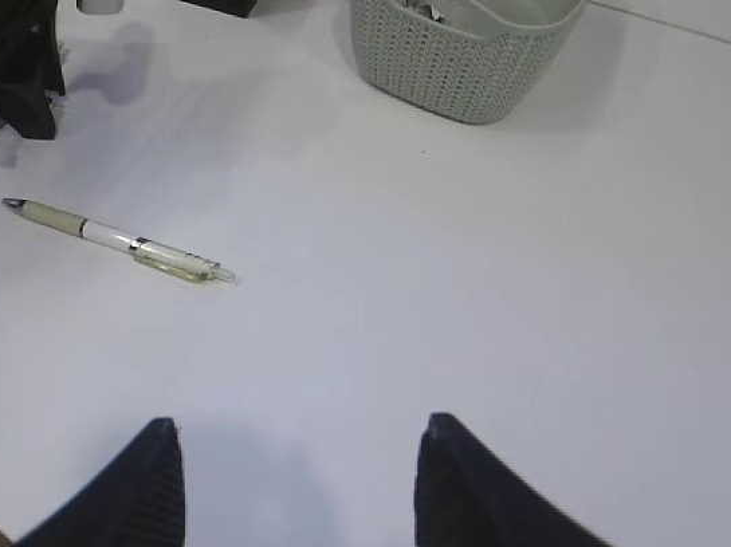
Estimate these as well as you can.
* **depth to the basket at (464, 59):** 430mm.
* **the basket horizontal side vs hand:** Right.
* **the basket vertical misalignment, end effector frame:** 35mm up.
